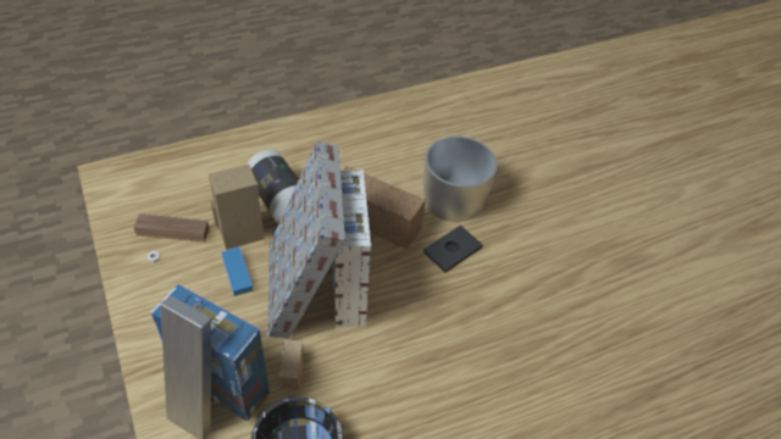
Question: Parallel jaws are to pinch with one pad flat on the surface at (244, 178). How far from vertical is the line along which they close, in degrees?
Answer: ~0°.

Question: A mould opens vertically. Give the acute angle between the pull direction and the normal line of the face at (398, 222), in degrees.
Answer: ~89°.

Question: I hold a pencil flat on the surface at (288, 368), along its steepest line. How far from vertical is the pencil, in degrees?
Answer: ~90°.

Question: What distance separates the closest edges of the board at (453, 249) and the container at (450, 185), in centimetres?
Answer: ~1.2 cm.

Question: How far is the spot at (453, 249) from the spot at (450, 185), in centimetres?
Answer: ~10.7 cm.

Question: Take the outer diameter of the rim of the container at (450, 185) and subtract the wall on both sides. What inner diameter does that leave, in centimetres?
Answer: ~10.8 cm.

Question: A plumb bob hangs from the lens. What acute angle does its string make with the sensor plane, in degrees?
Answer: ~49°.

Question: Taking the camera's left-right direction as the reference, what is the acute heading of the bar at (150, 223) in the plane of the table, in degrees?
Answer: ~5°.

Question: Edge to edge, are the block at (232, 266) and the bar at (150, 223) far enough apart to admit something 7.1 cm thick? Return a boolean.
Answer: False

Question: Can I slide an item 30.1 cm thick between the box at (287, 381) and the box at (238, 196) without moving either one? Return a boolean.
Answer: False

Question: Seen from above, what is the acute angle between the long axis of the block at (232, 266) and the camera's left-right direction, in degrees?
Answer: ~68°.

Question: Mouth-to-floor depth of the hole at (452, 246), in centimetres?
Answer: ~1.0 cm.

